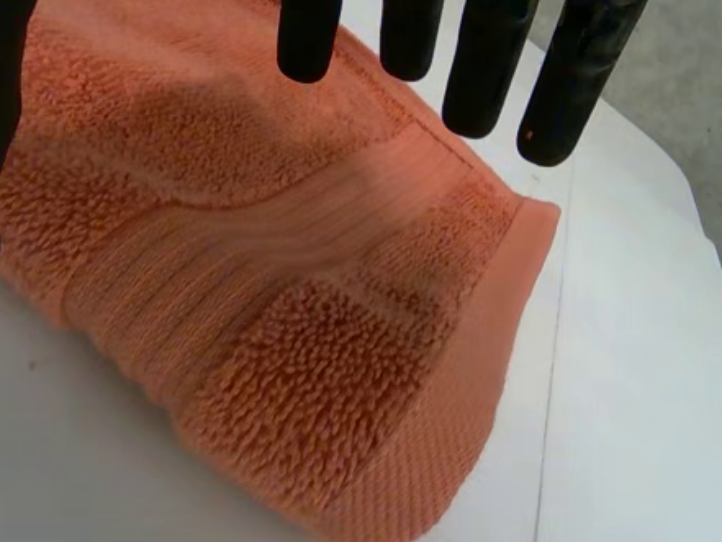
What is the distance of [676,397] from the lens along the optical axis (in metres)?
0.28

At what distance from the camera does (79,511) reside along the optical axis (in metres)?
0.11

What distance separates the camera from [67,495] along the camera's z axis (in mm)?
110

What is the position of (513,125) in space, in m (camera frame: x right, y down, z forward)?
(0.090, -0.087, 0.395)

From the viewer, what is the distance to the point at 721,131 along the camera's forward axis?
1.976 feet

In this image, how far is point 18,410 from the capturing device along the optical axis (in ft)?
0.37

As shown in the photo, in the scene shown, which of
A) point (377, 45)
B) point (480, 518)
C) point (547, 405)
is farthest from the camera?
point (377, 45)

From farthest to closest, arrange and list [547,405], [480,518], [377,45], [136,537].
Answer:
[377,45]
[547,405]
[480,518]
[136,537]

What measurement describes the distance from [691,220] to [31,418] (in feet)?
1.59

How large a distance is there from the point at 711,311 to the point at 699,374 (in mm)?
78

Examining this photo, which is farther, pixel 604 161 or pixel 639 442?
pixel 604 161

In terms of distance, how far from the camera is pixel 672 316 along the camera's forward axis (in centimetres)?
33.2

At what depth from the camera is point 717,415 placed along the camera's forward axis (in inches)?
11.39

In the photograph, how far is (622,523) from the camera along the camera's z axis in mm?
202

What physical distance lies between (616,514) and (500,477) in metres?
0.05

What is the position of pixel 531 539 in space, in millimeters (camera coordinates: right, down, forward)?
(44, 70, 174)

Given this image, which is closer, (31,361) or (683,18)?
(31,361)

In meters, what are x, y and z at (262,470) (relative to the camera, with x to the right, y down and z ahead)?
(-0.019, 0.039, 0.125)

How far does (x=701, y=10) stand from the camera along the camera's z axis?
22.08 inches

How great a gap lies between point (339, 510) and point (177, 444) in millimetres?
35

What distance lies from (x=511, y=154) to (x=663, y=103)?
1.071 feet

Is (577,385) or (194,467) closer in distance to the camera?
(194,467)

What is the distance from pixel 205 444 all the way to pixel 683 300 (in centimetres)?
30.9
